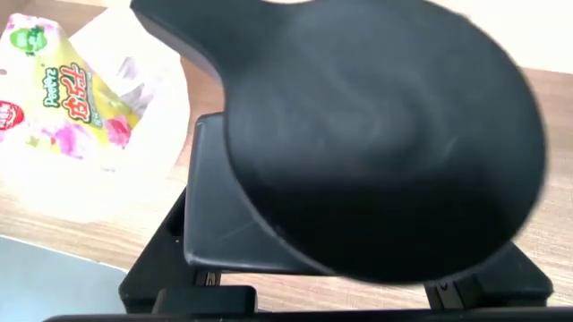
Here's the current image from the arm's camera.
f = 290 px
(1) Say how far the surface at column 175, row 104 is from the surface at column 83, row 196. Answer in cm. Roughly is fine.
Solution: About 17 cm.
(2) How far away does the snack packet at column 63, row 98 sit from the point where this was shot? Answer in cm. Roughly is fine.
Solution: Around 34 cm.
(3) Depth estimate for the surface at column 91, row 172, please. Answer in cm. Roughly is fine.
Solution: Looks like 35 cm.
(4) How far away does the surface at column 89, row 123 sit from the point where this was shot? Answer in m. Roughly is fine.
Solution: The surface at column 89, row 123 sits about 0.37 m away.
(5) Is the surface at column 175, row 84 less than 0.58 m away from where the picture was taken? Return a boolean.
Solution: True
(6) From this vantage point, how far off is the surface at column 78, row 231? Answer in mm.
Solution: Close to 407 mm.
